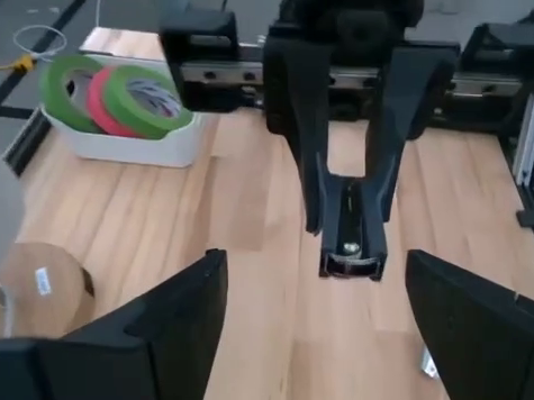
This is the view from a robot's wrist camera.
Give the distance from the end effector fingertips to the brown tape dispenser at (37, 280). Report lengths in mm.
approx. 391 mm

